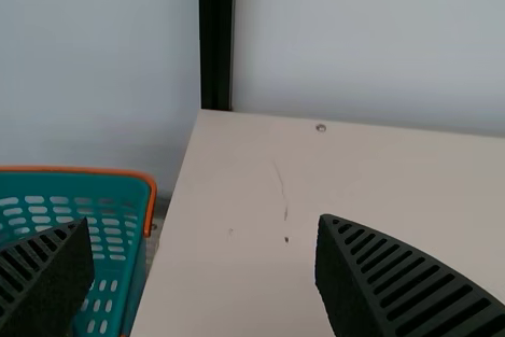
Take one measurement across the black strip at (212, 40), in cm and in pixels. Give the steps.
Physical size ~ 3.9 cm
Edges: (200, 40), (232, 40)
Size in the image = 232 - 200 = 32 px
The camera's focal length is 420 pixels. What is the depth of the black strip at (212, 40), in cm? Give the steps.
Depth = focal length * physical size / size in the image = 420 * 3.9 / 32 = 51.2 cm
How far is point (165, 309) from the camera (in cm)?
37.5
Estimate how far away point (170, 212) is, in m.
0.453
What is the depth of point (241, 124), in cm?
56.6
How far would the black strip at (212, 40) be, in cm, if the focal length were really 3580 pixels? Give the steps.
Depth = focal length * physical size / size in the image = 3580 * 3.9 / 32 = 436.3 cm
